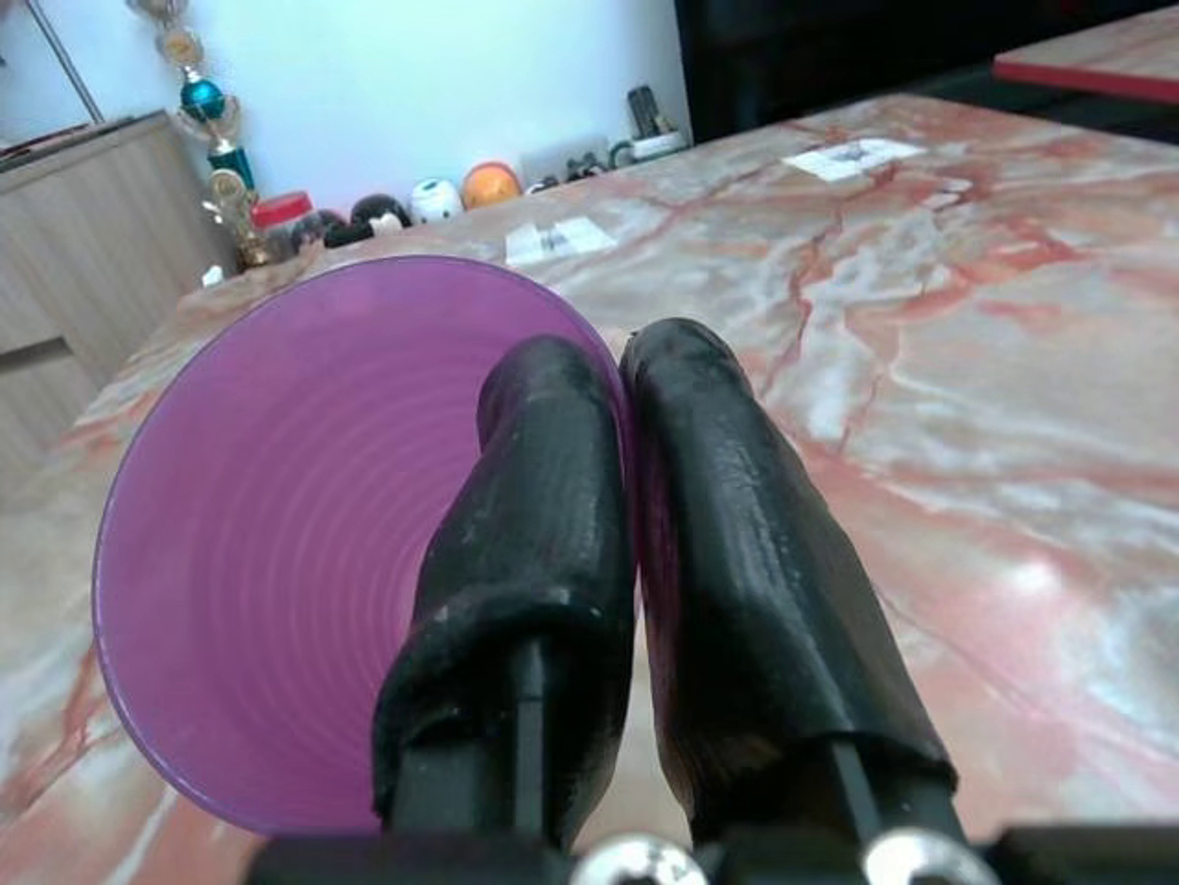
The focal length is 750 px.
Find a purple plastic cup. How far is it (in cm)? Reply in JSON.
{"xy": [288, 480], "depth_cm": 12.1}
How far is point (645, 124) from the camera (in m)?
1.422
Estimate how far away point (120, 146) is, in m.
1.091
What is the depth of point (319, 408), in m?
0.120
